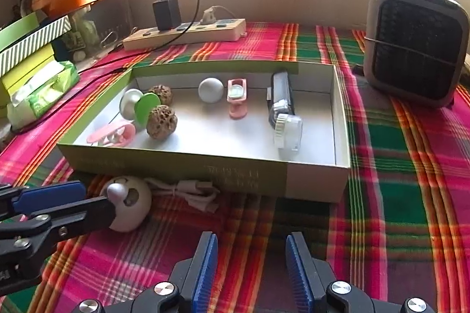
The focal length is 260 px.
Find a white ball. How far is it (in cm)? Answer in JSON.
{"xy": [210, 90], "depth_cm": 24.5}
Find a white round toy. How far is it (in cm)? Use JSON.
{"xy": [129, 193], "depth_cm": 16.1}
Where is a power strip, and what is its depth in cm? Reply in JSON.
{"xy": [224, 29], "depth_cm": 39.2}
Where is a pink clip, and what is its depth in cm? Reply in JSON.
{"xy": [115, 135], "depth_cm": 21.4}
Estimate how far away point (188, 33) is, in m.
0.410
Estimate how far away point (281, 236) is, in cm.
15.5
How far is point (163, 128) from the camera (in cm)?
21.0
